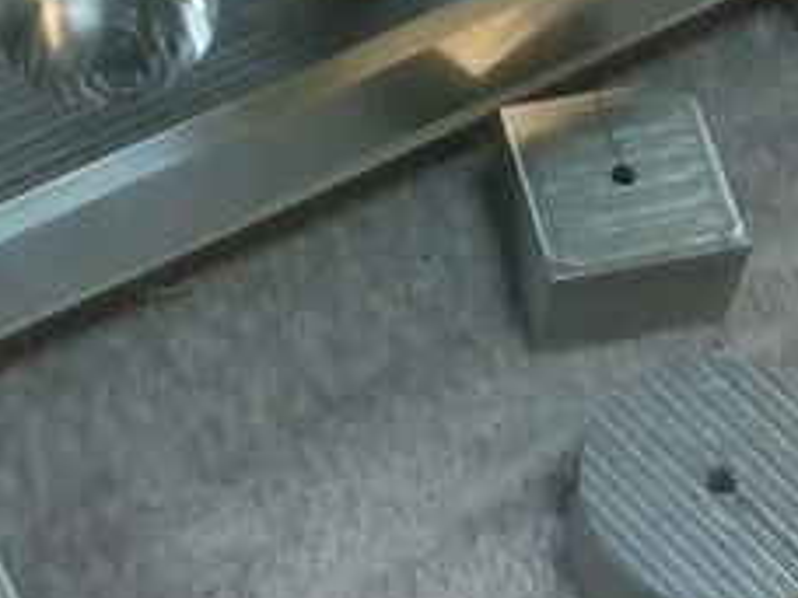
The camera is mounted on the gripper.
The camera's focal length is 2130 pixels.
**Question:** What gripper opening do I need for the grey square block at [621, 225], in centimeters?
**Answer:** 4.4 centimetres.

**Question:** Estimate how far from the lens the grey ribbed disc at [715, 512] is. Give it in centimeters.
**Answer:** 36.4 centimetres.

**Question:** Give the depth of the grey square block at [621, 225] relative to the camera. Give it in centimeters.
**Answer:** 39.4 centimetres.

